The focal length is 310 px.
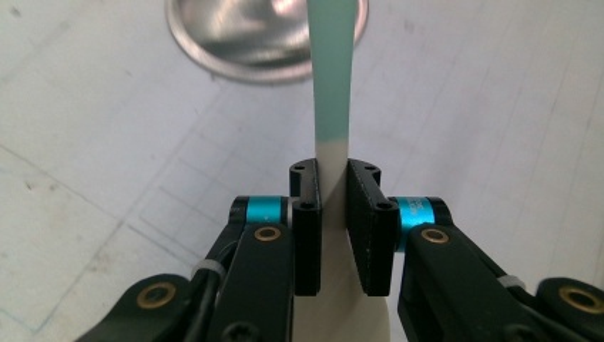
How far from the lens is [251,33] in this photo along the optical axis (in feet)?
0.69

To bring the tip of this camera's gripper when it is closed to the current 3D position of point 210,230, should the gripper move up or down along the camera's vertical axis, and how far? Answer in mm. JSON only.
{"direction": "down", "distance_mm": 25}

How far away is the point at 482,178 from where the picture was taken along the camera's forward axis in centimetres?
18.7

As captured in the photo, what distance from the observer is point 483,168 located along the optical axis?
7.47 inches

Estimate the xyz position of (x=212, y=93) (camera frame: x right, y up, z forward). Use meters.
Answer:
(-0.058, 0.051, 0.202)

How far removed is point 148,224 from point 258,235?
0.13 meters

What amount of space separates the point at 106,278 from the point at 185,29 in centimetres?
16.5

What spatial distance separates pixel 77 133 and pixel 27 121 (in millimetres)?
33

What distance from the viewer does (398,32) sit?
22.4 centimetres

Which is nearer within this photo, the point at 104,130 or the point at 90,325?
the point at 90,325

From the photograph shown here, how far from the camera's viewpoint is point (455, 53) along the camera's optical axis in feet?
0.72

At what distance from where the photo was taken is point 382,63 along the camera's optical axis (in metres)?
0.21

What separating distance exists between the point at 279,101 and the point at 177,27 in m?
0.09

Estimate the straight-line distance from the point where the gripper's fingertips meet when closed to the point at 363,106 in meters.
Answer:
0.11

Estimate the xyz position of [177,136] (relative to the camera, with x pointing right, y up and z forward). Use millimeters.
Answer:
(-77, 22, 191)

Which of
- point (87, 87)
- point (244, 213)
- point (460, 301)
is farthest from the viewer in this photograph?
point (87, 87)

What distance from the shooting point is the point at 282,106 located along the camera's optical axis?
0.20m

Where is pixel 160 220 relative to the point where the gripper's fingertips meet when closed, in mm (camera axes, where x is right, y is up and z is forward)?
(-89, -20, 59)

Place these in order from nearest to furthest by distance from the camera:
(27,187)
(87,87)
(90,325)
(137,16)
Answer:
(90,325) < (27,187) < (87,87) < (137,16)

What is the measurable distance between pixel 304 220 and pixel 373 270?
0.02 meters

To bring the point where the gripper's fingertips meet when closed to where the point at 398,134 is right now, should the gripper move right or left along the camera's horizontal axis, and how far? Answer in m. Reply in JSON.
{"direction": "right", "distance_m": 0.051}

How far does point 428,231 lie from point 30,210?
0.21 metres

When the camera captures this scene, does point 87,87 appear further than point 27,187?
Yes

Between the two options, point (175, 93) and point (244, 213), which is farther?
point (175, 93)

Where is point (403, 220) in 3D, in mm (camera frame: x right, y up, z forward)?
(25, -12, 77)

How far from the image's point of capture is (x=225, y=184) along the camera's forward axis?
18.1 centimetres

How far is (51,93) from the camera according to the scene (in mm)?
198
